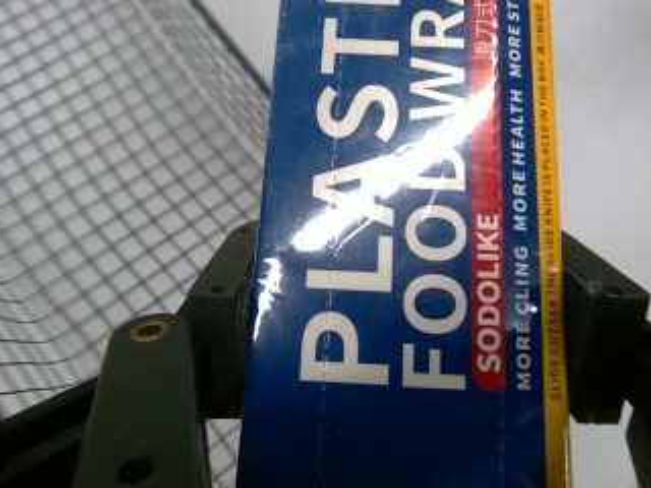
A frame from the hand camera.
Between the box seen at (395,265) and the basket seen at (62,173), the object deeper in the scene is the basket.
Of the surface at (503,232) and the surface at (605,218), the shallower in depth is the surface at (503,232).
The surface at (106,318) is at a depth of 10 inches.
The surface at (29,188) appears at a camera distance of 10 inches.
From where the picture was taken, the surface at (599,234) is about 10 inches away.
